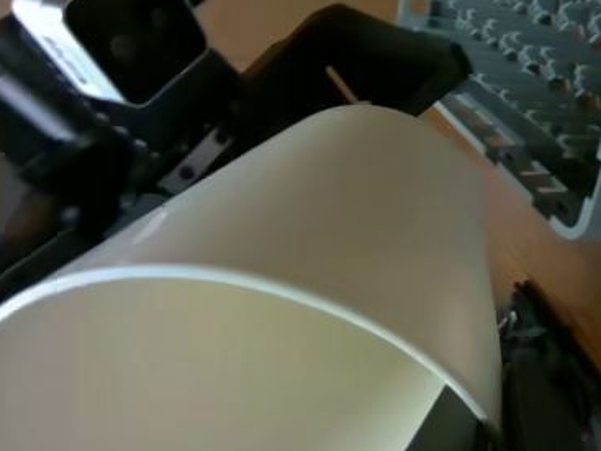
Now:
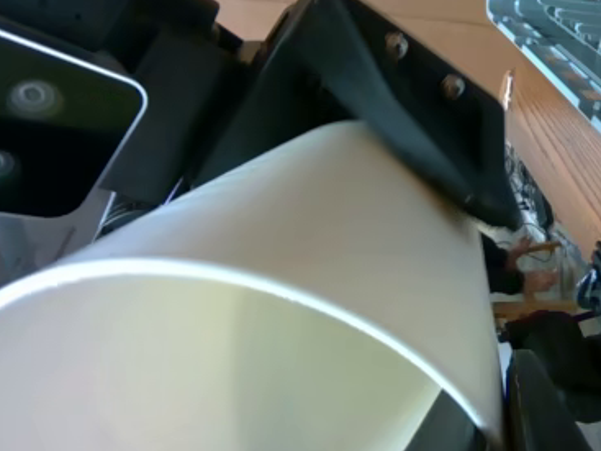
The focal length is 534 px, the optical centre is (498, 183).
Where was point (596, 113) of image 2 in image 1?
[501, 160]
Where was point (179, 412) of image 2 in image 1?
out of view
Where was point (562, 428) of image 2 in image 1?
on the gripper
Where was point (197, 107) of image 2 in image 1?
moved
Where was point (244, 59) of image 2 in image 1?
moved
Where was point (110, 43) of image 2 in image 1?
moved
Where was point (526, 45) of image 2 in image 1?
hidden
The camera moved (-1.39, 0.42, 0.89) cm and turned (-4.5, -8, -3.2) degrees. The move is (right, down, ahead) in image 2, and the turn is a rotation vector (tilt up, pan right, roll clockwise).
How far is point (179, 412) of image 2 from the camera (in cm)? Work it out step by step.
Match in image 1: out of view, so can't triangulate
Depth by eye ≈ 9.5 cm
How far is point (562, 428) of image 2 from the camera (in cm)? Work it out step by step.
Match in image 1: it moves with the camera, so can't triangulate
Depth by eye ≈ 6.5 cm
